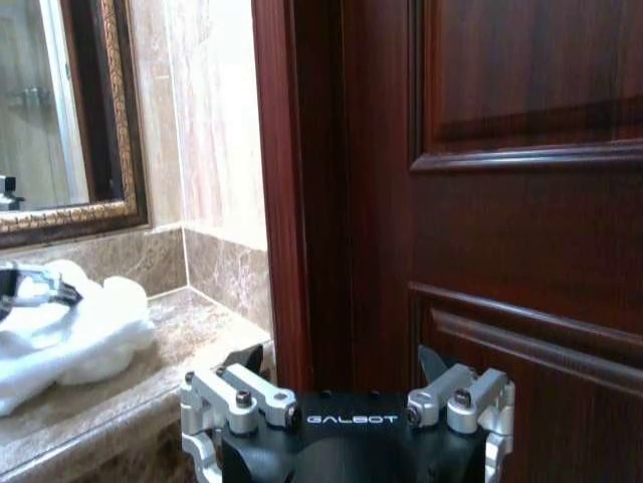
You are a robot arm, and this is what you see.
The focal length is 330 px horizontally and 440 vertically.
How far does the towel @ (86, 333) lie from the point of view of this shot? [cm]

45.8 cm

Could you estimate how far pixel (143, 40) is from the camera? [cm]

74.0 cm

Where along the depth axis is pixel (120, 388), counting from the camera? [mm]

467 mm

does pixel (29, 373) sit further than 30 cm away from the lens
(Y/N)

Y

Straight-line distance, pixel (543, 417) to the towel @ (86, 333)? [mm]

605 mm

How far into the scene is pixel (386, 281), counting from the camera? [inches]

20.7 in

